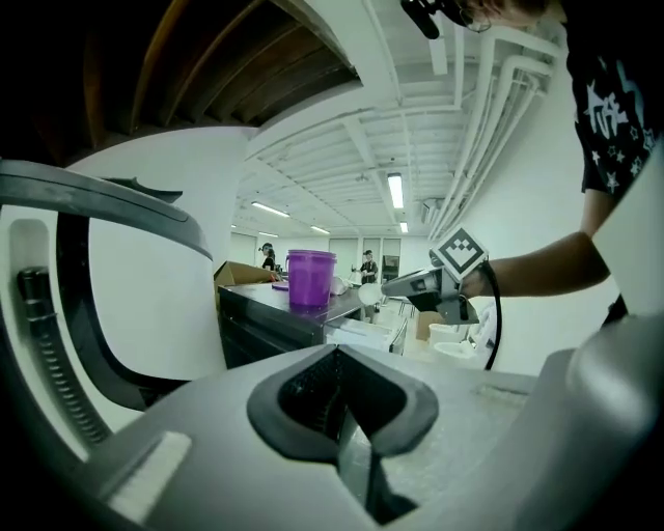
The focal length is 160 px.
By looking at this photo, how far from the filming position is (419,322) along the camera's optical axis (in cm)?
254.4

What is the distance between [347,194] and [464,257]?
11.655ft

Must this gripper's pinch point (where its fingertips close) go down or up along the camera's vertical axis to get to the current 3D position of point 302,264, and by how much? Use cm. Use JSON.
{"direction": "up", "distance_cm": 5.9}

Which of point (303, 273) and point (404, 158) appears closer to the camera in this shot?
point (303, 273)

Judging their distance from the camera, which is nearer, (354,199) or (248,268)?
(248,268)

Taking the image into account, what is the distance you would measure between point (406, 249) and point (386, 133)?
3.688m

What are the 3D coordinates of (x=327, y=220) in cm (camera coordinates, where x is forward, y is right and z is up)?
(498.6, -19.9, 153.0)

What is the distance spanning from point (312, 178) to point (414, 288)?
312.3 centimetres

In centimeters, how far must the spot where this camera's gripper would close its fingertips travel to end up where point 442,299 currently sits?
19.0

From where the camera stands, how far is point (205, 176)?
107.6 centimetres

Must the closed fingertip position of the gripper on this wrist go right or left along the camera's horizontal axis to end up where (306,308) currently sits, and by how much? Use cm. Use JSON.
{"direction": "left", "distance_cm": 8.3}

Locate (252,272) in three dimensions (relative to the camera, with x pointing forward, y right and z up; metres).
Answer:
(1.218, -0.674, -0.044)

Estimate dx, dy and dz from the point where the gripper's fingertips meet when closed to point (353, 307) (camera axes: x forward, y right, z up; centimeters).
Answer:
(37.2, 5.5, -7.5)

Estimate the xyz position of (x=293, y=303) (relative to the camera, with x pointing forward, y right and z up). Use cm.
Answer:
(46.3, -12.3, -11.2)

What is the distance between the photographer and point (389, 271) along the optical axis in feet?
15.550

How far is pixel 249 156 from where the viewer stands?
1.691m

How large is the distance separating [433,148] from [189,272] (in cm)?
254.7

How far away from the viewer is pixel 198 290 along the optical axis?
22.2cm

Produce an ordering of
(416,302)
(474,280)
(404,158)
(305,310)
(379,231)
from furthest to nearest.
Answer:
(379,231) → (404,158) → (305,310) → (416,302) → (474,280)

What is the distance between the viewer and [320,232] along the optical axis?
16.992ft

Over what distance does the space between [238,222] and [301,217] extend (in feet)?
6.461

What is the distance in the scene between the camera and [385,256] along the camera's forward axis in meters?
4.819

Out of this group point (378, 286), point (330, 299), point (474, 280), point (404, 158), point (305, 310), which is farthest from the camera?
point (404, 158)

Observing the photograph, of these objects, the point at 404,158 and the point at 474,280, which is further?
the point at 404,158

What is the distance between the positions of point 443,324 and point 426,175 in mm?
2555

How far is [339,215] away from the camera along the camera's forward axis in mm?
4639

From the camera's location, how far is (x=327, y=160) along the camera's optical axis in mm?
2175
